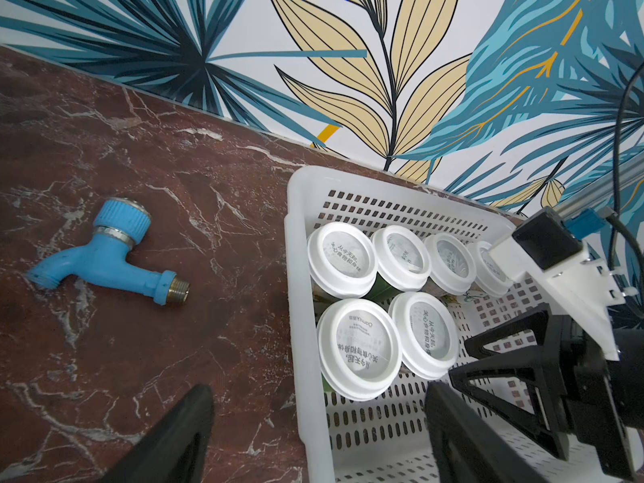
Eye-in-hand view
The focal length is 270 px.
does the basket @ (x=368, y=440) fall within 400 mm of gripper tips
(yes/no)
Yes.
How much do the fingers need to go left or right to get in line with the blue tap fitting @ (x=95, y=260)?
Just about 178 mm left.
how much further forward from the jaw tips to the blue tap fitting @ (x=95, y=260)
Something like 123 mm.
